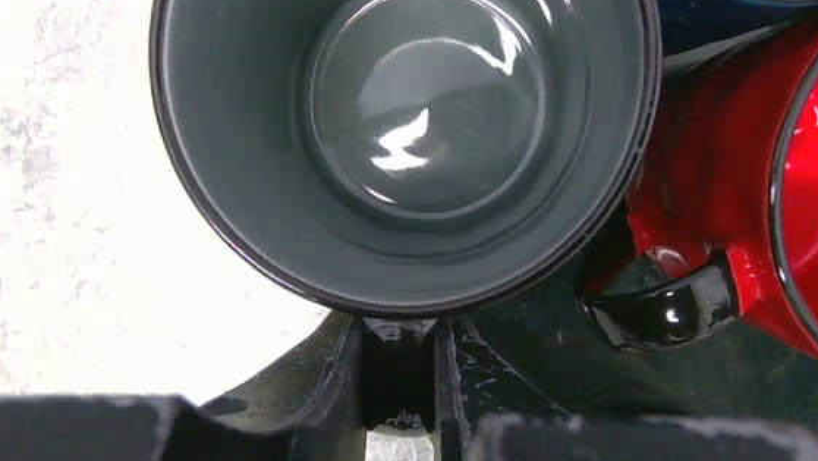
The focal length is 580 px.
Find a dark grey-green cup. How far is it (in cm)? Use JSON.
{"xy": [405, 68], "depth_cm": 13.5}
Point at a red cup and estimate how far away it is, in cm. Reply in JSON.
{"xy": [763, 201], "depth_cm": 11.5}
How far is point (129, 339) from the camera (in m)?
0.197
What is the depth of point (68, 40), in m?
0.184
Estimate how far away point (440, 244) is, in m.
0.127
